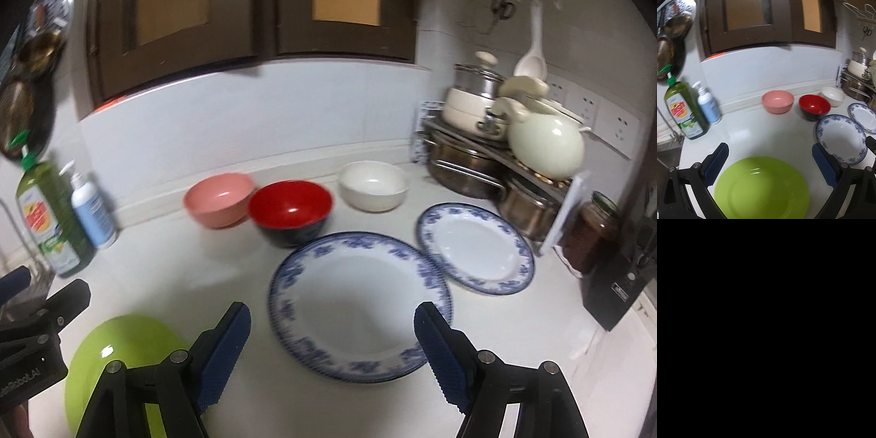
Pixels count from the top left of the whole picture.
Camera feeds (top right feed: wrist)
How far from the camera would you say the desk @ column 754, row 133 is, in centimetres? About 33.5 centimetres.
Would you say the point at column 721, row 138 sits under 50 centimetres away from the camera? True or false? True.
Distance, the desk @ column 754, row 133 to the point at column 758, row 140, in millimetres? About 31 millimetres.
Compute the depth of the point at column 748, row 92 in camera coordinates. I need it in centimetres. About 43.7 centimetres.
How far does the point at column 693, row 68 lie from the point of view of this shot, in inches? About 11.6 inches.
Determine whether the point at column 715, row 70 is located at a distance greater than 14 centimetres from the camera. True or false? True.
